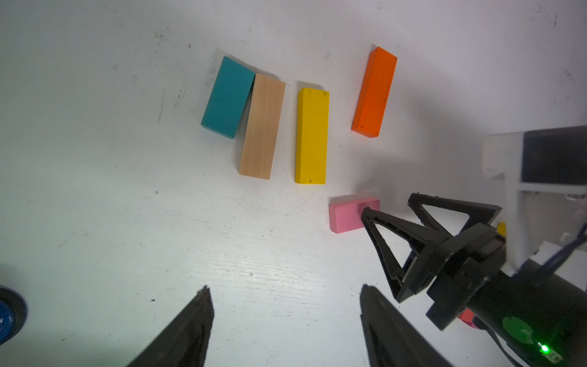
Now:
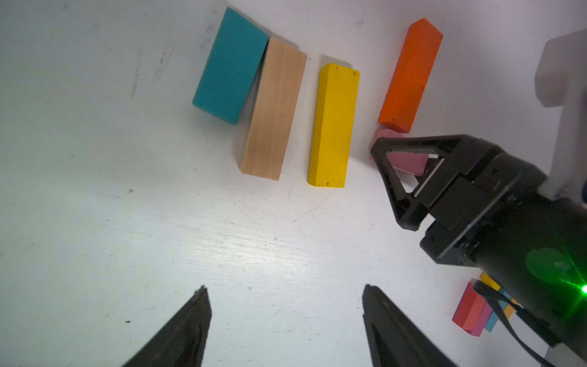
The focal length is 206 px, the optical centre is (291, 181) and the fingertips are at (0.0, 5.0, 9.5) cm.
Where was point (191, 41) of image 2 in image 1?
[199, 81]
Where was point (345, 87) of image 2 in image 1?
[318, 105]
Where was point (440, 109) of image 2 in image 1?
[406, 115]
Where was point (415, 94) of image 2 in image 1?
[380, 105]
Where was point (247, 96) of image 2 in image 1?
[241, 117]
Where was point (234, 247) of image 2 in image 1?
[237, 237]
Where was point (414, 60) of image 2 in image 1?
[374, 79]
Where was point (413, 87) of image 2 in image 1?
[377, 100]
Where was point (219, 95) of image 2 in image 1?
[220, 117]
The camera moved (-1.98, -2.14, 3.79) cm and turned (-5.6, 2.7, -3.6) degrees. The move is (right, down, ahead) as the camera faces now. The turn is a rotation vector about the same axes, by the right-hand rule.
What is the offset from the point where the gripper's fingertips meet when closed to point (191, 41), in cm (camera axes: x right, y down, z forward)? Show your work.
Same point in image 1: (199, 81)
Lens distortion: small
With the camera's turn undone = (199, 81) rotated by (5.6, -2.7, 3.6) degrees = (189, 46)
Shift in y = 46 − 41 = 5 px, too small to triangulate
Estimated depth ≈ 13.2 cm
Right of the camera ≈ -6.4 cm
Down from the camera ≈ -8.4 cm
Offset = (right, down, depth) − fingertips = (-6.4, -8.4, 13.2) − (0.0, 5.0, 9.5) = (-6.4, -13.4, 3.7) cm
Is that point where the fingertips would close? no
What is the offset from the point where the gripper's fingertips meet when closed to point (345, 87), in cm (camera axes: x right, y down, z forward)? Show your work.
Same point in image 1: (318, 105)
Lens distortion: small
With the camera's turn undone = (318, 105) rotated by (5.6, -2.7, 3.6) degrees = (315, 83)
Shift in x = 315 − 345 = -30 px
Pixels from centre = 315 − 291 = 24 px
Depth = (focal length × move right − pixels from centre × move ahead) / shift = (206 × (-1.98) − 24 × 3.79) / (-30) = (-407.88 − 90.96) / (-30) = -498.84 / (-30) = 16.6 cm
Right of the camera ≈ 4.4 cm
Down from the camera ≈ -7.1 cm
Offset = (right, down, depth) − fingertips = (4.4, -7.1, 16.6) − (0.0, 5.0, 9.5) = (4.4, -12.1, 7.1) cm
Is that point where the fingertips would close? no
